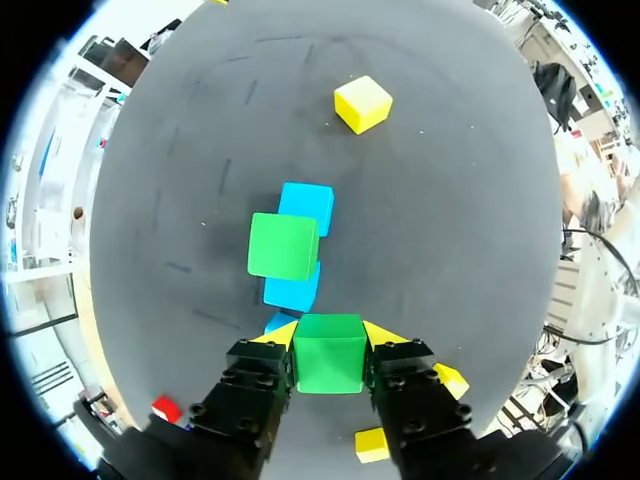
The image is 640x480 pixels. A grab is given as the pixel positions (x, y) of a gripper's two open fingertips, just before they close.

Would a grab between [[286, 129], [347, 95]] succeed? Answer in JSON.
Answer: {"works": false, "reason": "finger_hits_object"}

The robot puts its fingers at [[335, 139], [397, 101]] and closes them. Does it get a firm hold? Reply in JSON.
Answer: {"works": true}

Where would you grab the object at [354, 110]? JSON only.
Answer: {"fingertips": [[324, 139], [392, 89]]}

